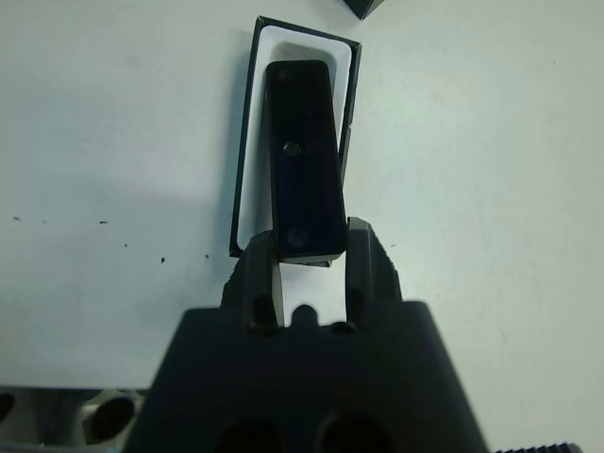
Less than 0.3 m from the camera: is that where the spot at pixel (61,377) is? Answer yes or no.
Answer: Yes.
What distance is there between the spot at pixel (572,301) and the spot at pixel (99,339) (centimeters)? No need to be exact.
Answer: 30 cm.
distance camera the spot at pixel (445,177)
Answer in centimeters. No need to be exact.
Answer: 17 cm.
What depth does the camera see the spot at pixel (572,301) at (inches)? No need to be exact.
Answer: 8 in.
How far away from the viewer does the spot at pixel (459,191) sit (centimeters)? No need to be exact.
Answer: 17 cm.
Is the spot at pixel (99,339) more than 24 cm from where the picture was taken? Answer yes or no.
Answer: No.
